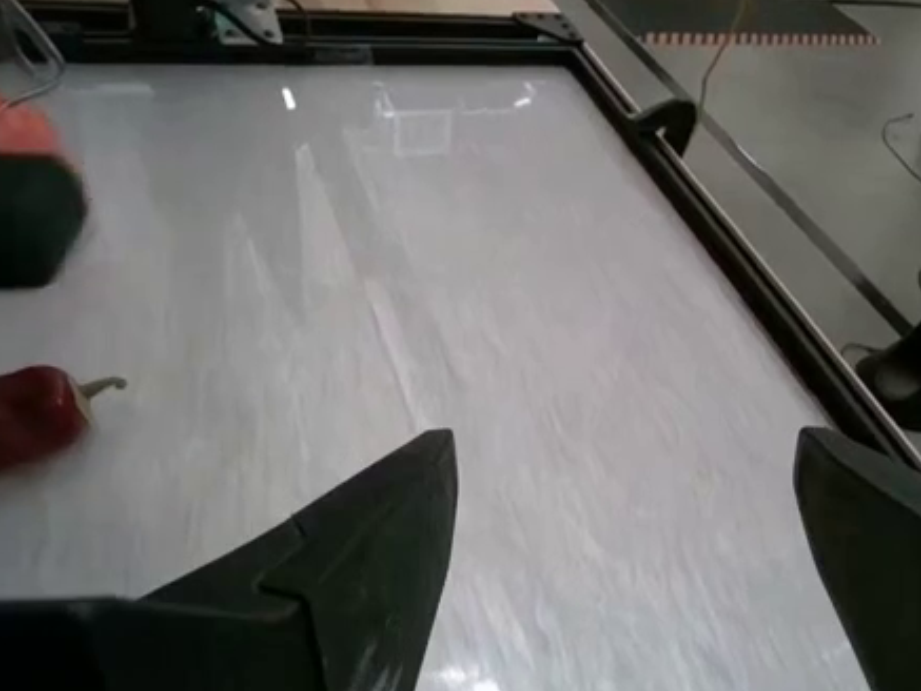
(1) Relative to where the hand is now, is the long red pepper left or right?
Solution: Left
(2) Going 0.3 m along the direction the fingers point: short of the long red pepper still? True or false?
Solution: False
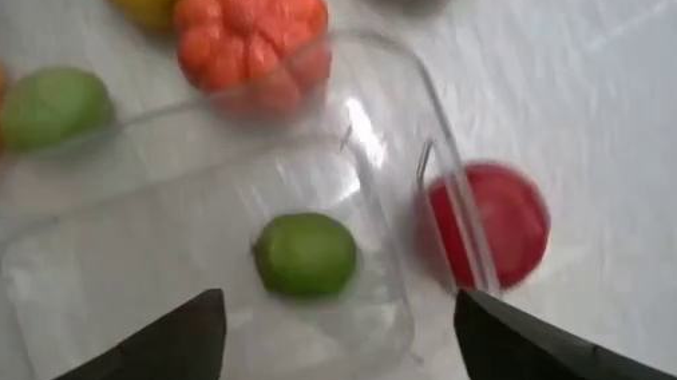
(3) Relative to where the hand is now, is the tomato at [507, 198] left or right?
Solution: Right
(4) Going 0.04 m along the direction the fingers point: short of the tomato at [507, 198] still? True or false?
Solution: True
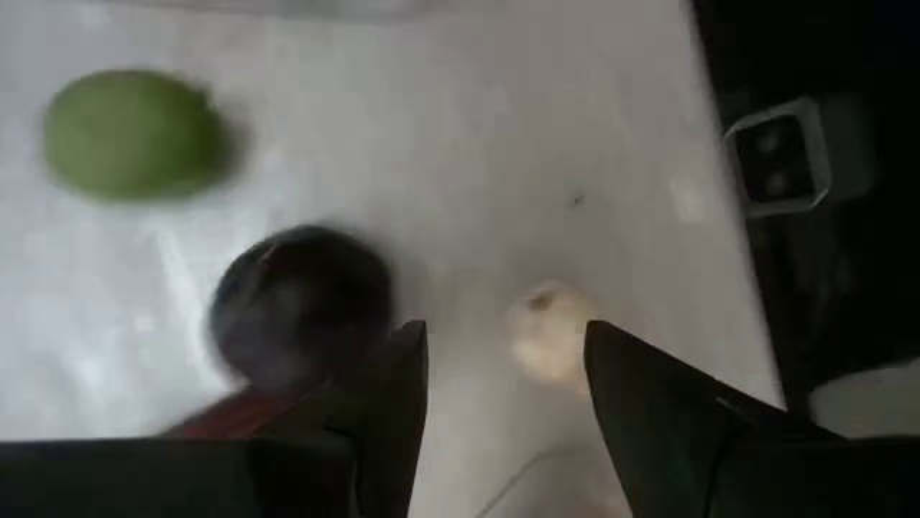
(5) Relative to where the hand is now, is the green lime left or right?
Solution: Left
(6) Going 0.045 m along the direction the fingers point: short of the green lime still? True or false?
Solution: True
